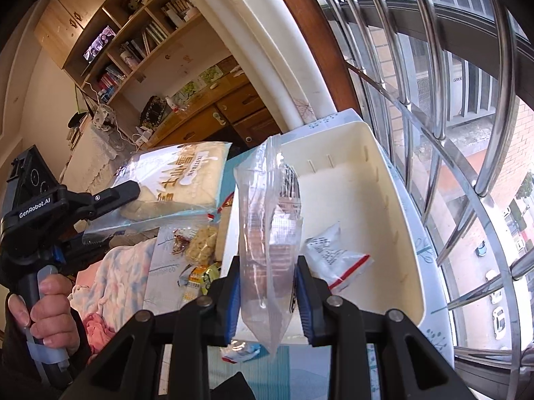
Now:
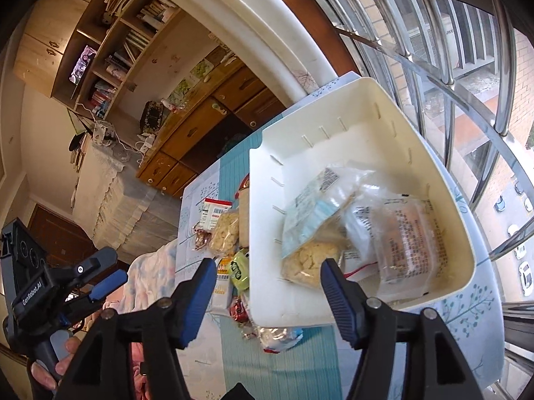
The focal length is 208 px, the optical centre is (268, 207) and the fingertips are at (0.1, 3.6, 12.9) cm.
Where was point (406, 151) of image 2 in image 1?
[384, 197]
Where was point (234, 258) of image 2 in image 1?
[207, 269]
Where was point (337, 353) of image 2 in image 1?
[290, 372]
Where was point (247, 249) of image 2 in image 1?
[220, 263]
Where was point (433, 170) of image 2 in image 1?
[402, 221]
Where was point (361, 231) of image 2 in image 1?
[324, 265]
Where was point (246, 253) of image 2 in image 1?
[219, 267]
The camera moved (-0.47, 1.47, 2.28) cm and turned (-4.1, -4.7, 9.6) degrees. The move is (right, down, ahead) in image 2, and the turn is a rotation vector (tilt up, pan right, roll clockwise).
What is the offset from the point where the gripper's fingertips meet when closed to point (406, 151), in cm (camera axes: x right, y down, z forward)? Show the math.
In image 1: (384, 197)
Lens distortion: too large to triangulate
Depth by eye ≈ 25.0 cm
Right of the camera ≈ 20.5 cm
Down from the camera ≈ -8.3 cm
Offset = (right, down, depth) − fingertips = (20.5, -8.3, 25.0) − (0.1, 3.6, 12.9) = (20.4, -11.9, 12.1) cm
Would the fingertips close on that exact spot? no
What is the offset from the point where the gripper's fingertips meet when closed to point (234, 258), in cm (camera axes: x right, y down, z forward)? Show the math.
In image 1: (207, 269)
Lens distortion: small
Corrected for the turn = (207, 269) rotated by (4.1, 4.7, -9.6) degrees = (236, 260)
Disparity in x = 236 − 234 = 2 px, too small to triangulate
Depth by eye ≈ 32.6 cm
Right of the camera ≈ -5.4 cm
Down from the camera ≈ 8.2 cm
Offset = (right, down, depth) − fingertips = (-5.4, 8.2, 32.6) − (0.1, 3.6, 12.9) = (-5.5, 4.6, 19.7) cm
Would the fingertips close on that exact spot? no
